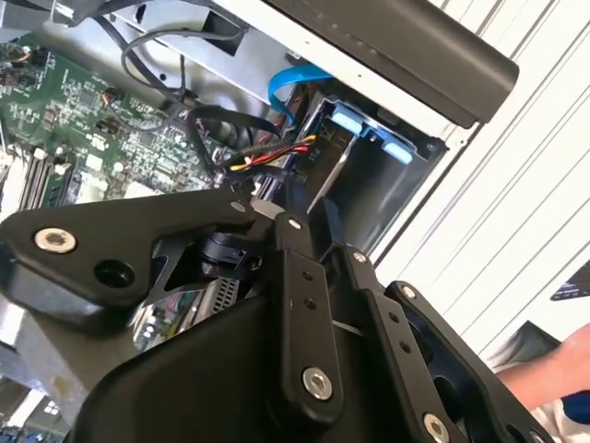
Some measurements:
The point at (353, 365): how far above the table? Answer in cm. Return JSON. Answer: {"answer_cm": 28.3}
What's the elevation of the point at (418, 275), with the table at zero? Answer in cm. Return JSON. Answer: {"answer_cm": 0.0}
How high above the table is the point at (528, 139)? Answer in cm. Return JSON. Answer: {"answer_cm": 0.0}
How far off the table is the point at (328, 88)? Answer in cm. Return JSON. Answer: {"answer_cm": 14.3}
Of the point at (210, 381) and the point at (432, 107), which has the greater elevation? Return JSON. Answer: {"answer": "point at (210, 381)"}
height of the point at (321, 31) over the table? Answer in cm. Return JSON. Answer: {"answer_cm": 16.3}
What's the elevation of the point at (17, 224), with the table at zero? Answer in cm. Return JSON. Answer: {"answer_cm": 28.3}
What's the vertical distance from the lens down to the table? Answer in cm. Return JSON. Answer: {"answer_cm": 34.4}
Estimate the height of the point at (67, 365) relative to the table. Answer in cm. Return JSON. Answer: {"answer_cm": 29.9}
